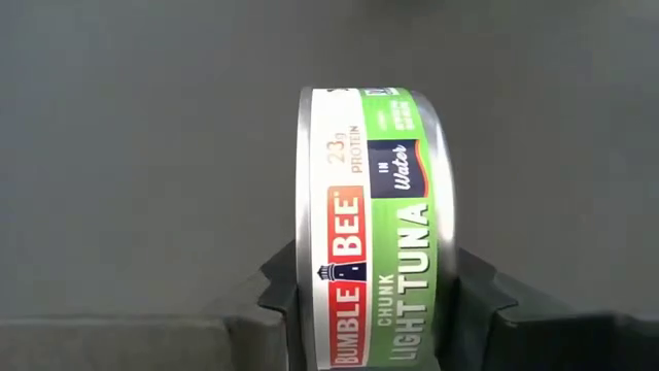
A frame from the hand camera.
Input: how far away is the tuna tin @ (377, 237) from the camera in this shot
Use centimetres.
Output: 7.0
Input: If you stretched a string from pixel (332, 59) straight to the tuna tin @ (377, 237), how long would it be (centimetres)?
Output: 15.1
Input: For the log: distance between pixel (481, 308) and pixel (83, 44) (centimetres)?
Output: 25.1
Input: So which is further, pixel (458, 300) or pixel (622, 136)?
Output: pixel (622, 136)
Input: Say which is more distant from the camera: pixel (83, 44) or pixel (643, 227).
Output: pixel (83, 44)
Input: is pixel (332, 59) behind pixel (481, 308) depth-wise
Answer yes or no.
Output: Yes.
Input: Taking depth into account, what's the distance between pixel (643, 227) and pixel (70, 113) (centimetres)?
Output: 30.1
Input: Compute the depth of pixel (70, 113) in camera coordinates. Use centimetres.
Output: 18.3
